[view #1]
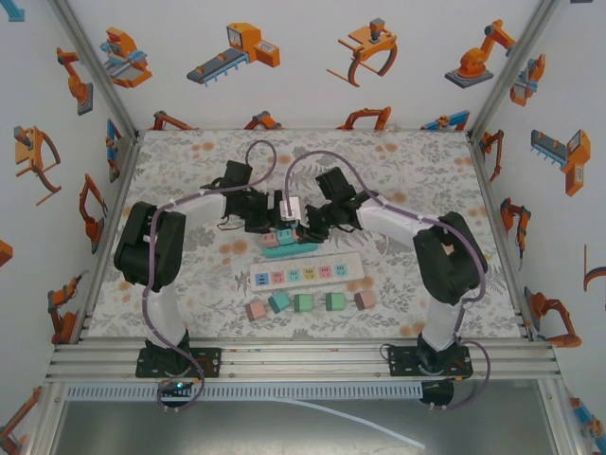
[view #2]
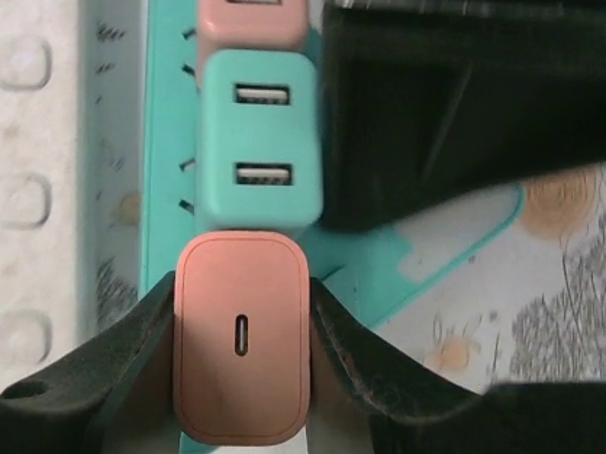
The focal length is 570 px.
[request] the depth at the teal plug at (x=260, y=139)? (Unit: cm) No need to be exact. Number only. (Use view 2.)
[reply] 12
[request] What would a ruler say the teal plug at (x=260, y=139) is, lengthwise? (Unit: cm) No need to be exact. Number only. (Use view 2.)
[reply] 4
